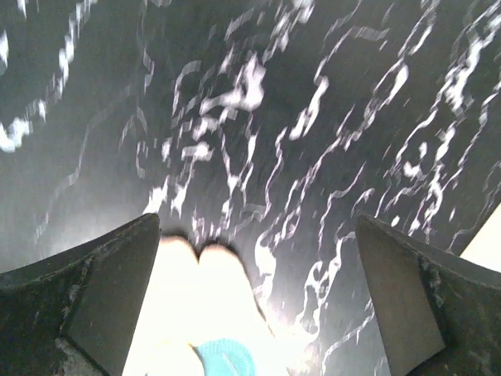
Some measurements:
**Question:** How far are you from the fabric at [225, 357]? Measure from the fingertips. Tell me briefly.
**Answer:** The Euclidean distance from the gripper fingertips to the fabric at [225, 357] is 0.176m.

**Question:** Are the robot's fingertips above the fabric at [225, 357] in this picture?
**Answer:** Yes.

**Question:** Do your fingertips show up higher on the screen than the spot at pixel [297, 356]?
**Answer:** Yes.

